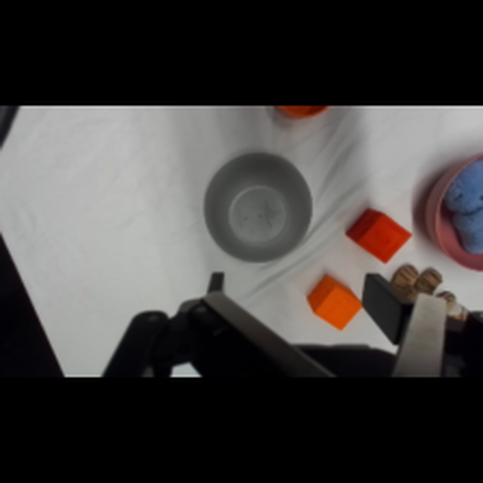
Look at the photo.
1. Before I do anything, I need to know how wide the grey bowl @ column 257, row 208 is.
About 0.164m.
